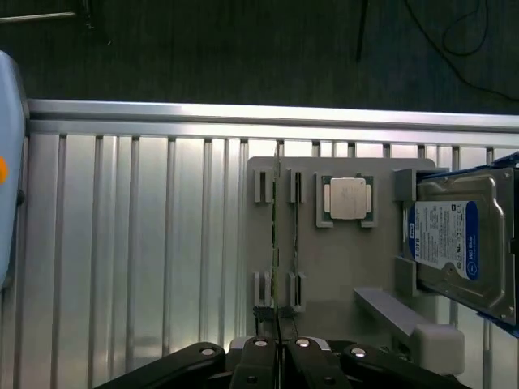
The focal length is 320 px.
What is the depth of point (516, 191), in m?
0.200
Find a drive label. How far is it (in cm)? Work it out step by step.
Location: (442, 227)
Endpoints: (443, 202), (443, 267)
Span in the image = 267 − 202 = 65 px
Physical span ≈ 5.6 cm
Depth = focal length × physical span ÷ span in the image = 320 × 5.6 ÷ 65 = 27.6 cm
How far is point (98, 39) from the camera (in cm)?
118.4
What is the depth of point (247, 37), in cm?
121.2
